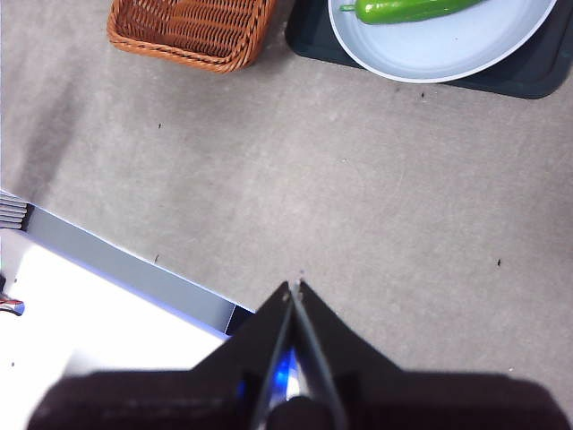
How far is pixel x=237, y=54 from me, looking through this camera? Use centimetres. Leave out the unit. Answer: 38.2
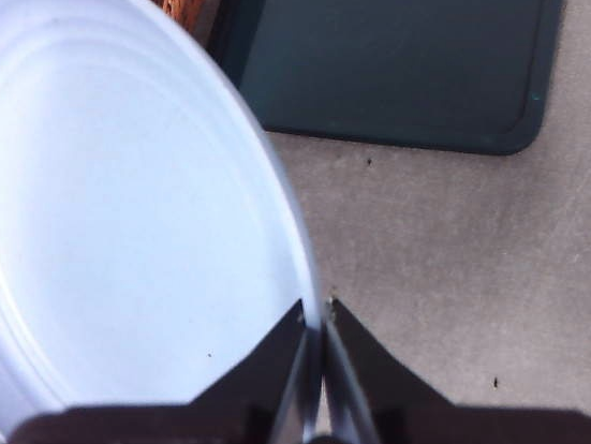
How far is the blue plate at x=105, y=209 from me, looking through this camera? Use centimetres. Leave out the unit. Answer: 17.0
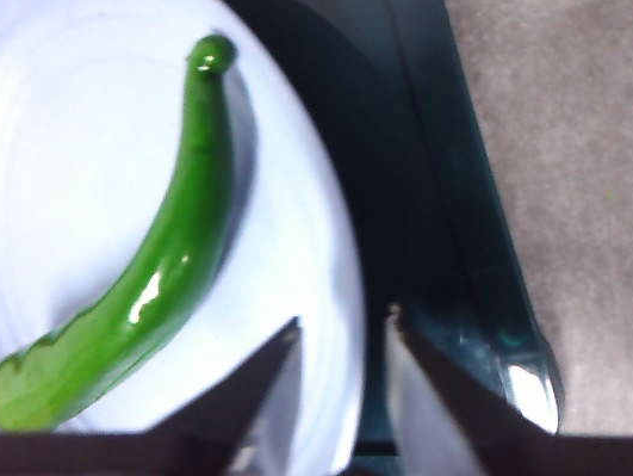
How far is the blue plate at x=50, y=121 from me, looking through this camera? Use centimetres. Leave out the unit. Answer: 19.3
